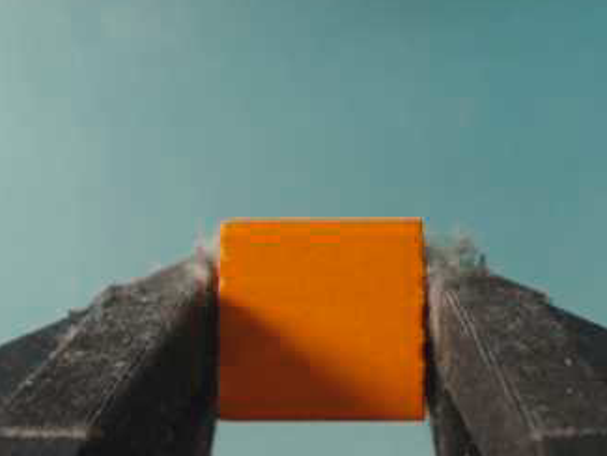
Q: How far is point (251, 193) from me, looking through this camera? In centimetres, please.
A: 36.0 centimetres.
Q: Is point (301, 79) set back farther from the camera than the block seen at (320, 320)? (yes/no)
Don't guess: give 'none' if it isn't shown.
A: Yes.
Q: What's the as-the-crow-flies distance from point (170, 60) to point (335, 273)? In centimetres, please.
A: 23.8 centimetres.
